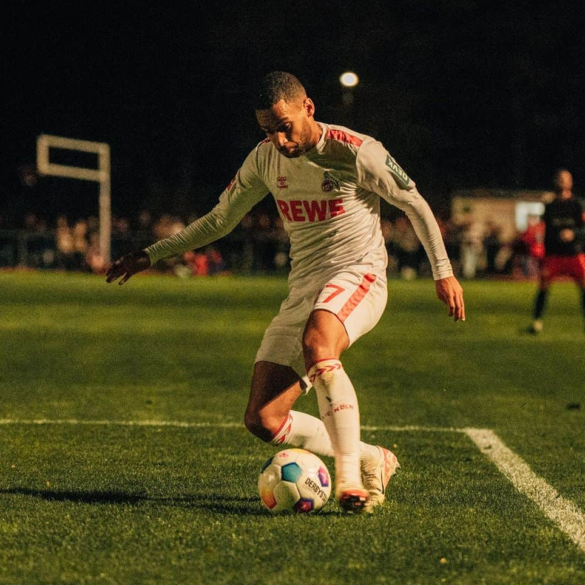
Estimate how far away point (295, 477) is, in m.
10.109
